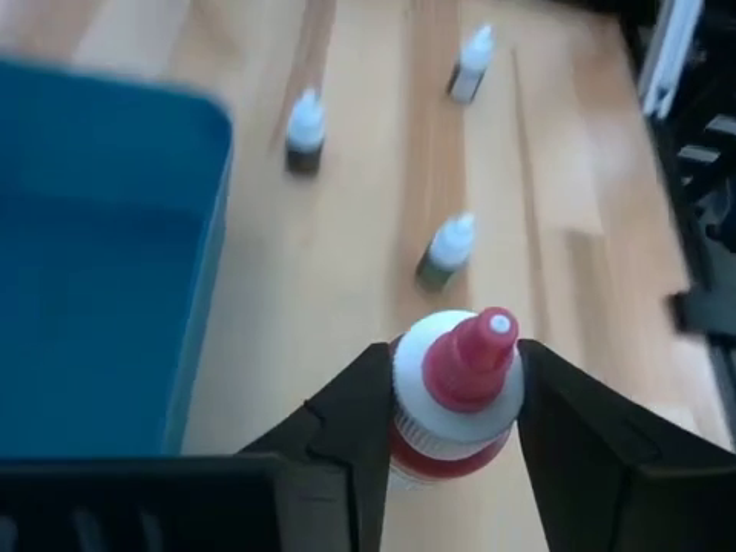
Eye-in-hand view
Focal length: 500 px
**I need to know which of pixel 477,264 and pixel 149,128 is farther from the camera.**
pixel 477,264

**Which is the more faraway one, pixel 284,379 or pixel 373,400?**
pixel 284,379

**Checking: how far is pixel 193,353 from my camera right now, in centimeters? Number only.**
18.7

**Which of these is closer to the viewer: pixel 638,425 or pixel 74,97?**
pixel 638,425

